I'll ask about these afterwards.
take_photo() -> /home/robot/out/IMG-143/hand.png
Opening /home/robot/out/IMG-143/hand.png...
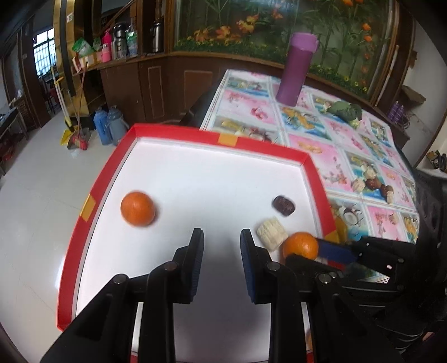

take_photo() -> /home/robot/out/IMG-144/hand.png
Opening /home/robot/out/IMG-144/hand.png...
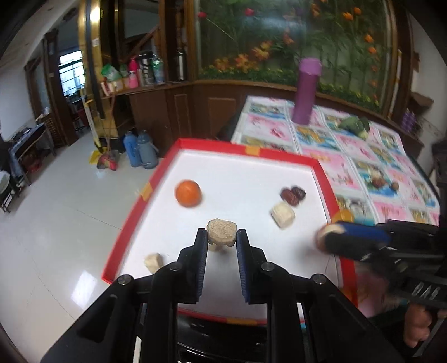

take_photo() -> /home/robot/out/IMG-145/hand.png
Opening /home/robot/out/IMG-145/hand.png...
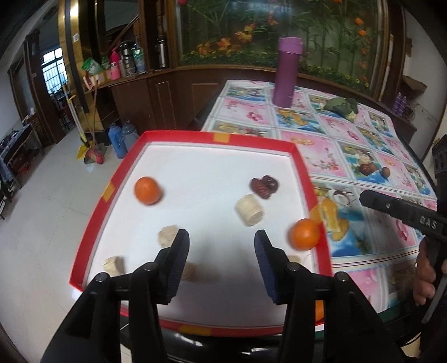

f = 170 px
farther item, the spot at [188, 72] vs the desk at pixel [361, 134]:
spot at [188, 72]
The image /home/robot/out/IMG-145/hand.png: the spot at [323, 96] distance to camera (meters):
0.498
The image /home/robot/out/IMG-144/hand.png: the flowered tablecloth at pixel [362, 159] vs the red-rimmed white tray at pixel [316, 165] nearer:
red-rimmed white tray
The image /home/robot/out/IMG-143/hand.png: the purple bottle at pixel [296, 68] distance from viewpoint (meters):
0.321
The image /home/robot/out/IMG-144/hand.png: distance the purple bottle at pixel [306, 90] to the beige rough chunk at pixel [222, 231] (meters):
0.487
